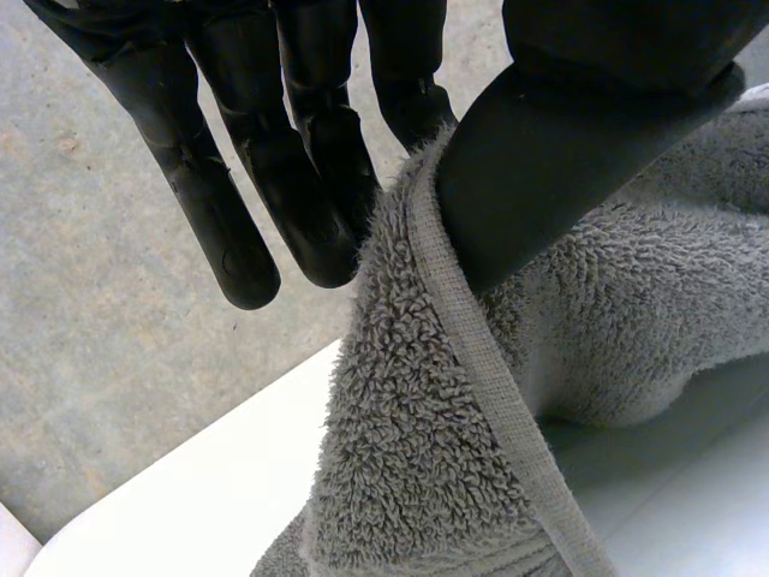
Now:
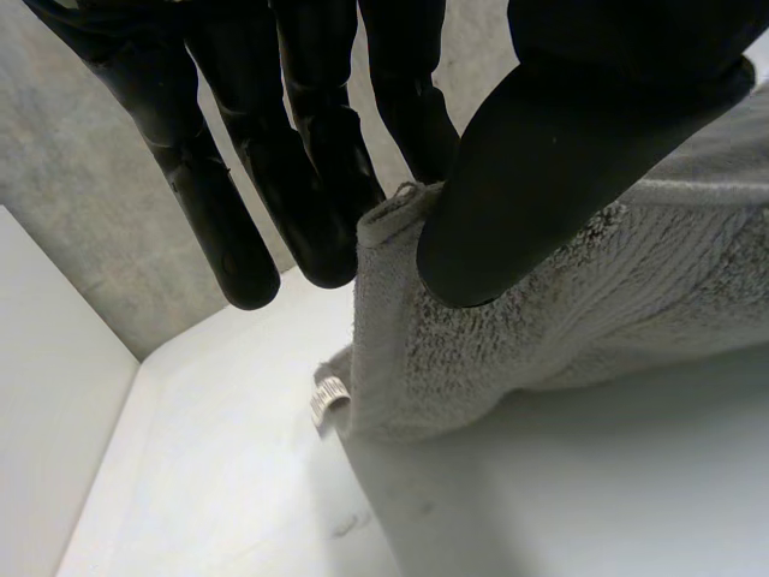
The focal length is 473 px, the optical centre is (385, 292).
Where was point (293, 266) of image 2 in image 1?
[239, 402]
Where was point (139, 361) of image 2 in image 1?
[42, 542]
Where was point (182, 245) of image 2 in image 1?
[101, 390]
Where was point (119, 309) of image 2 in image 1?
[19, 476]
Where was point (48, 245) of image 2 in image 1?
out of view
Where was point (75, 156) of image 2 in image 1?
out of view
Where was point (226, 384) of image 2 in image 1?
out of view
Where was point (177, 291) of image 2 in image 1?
[95, 446]
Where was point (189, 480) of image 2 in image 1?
out of view
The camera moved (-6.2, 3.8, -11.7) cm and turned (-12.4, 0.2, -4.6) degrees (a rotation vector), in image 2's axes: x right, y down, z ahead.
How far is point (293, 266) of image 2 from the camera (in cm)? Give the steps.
In image 1: (239, 402)
Lens distortion: small
Without the rotation = (239, 402) rotated by (12.4, -0.2, 4.6) degrees = (237, 286)
Disparity in x = 237 - 293 = -56 px
Pixels from centre = 237 - 385 = -148 px
Depth = (focal length * move right - pixels from centre * move ahead) / disparity = (473 * (-6.2) - (-148) * (-11.7)) / (-56) = (-2932.6 - 1731.6) / (-56) = -4664.2 / (-56) = 83.3 cm
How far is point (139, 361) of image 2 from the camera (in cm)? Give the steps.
In image 1: (42, 542)
Lens distortion: small
Without the rotation = (42, 542) rotated by (12.4, -0.2, 4.6) degrees = (53, 398)
Disparity in x = 53 - 139 = -86 px
Pixels from centre = 53 - 385 = -332 px
Depth = (focal length * move right - pixels from centre * move ahead) / disparity = (473 * (-6.2) - (-332) * (-11.7)) / (-86) = (-2932.6 - 3884.4) / (-86) = -6817 / (-86) = 79.3 cm
